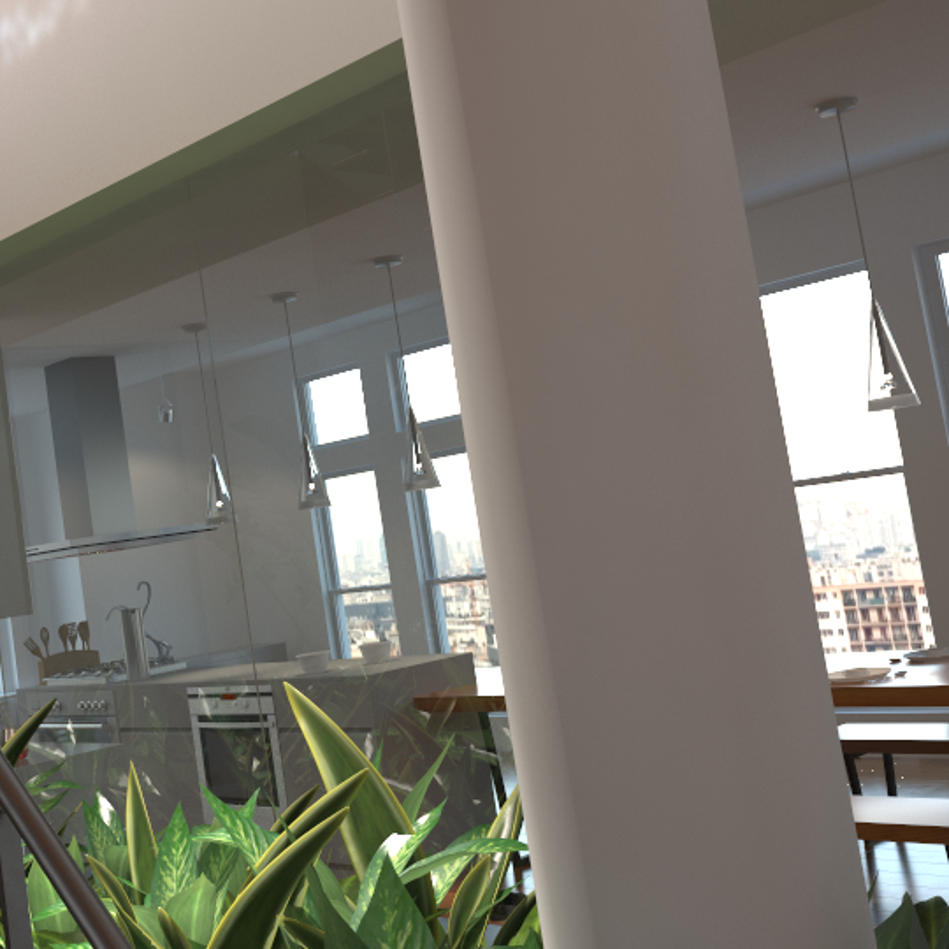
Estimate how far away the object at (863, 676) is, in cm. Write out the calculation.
Edge pixels: (829, 677), (890, 672)
Actual size ≈ 19.8 cm
Size in the image = √((890 − 829)² + (677 − 672)²) = 61 px
Focal length ≈ 1560 px
Distance = focal length × actual size ÷ size in the image = 1560 × 19.8 ÷ 61 = 506.4 cm
